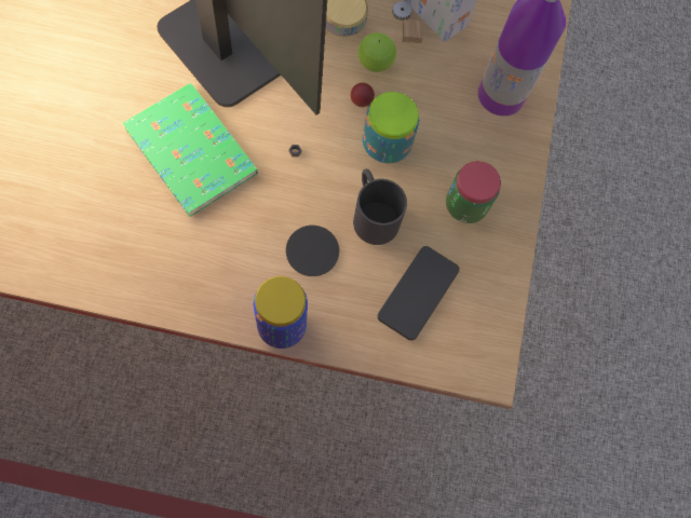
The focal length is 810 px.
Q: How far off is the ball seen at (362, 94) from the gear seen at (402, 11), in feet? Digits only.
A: 0.7
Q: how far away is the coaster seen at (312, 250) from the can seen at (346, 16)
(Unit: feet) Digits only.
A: 1.4
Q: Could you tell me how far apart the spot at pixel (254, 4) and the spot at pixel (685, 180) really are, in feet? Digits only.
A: 4.6
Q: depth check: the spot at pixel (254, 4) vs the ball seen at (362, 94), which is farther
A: ball seen at (362, 94)
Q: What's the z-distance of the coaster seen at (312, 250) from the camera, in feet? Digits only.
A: 4.4
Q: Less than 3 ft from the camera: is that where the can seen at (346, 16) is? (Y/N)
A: N
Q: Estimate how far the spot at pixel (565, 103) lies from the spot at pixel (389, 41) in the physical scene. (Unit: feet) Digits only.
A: 3.0
